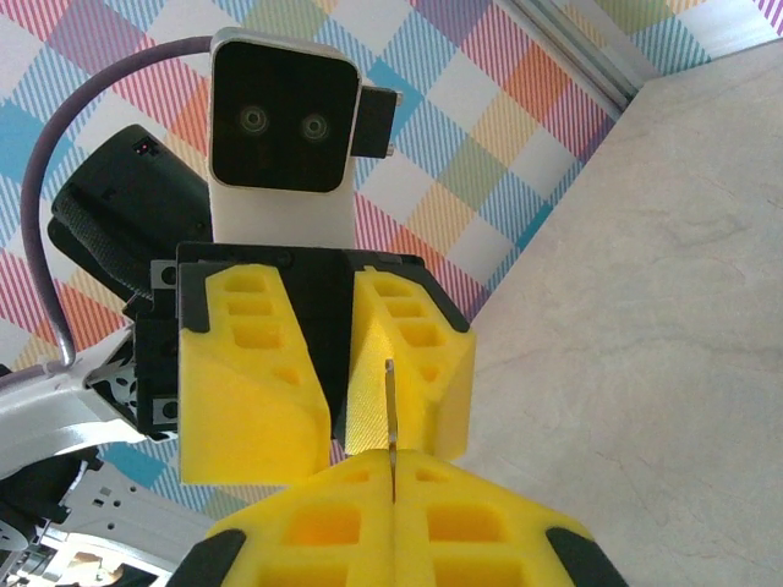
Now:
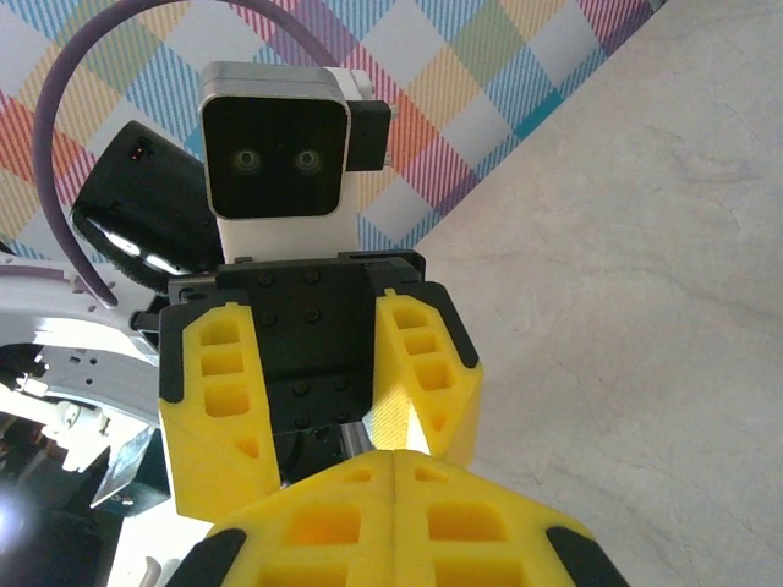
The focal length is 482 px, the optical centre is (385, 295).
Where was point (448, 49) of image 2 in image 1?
[438, 185]
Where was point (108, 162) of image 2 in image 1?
moved
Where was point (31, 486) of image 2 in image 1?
out of view
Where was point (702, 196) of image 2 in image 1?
[700, 256]
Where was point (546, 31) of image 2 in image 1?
[523, 155]
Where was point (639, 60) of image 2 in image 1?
[612, 160]
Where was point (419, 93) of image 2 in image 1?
[418, 225]
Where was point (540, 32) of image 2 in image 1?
[518, 157]
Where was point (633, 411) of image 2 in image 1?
[688, 490]
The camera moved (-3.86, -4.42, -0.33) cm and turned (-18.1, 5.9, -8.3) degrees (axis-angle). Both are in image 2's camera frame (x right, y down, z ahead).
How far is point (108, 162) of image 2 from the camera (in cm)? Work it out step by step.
Same point in image 1: it moved, so can't triangulate
Depth by eye ≈ 21.1 cm
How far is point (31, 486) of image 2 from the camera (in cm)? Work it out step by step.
Same point in image 1: out of view, so can't triangulate
Depth by eye ≈ 285.9 cm
